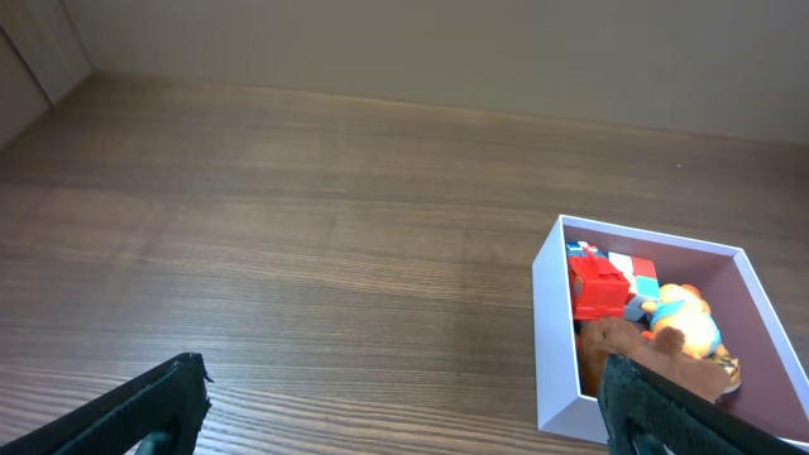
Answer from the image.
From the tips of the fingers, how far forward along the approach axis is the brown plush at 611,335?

21.3 cm

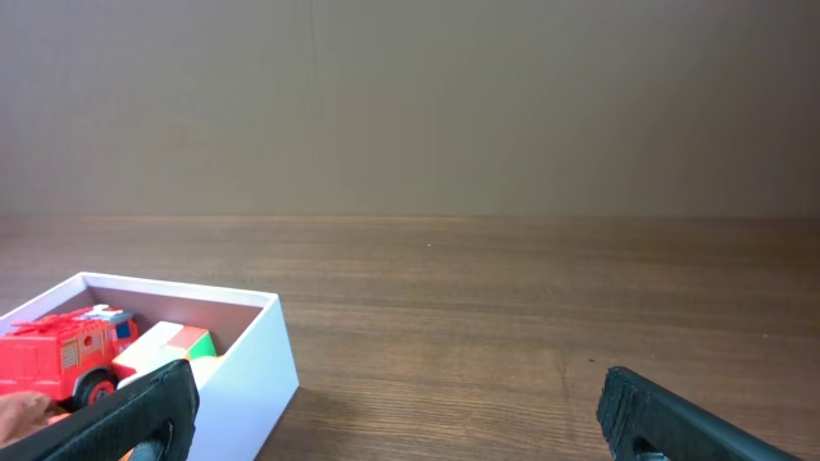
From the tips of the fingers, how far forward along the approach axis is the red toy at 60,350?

14.1 cm

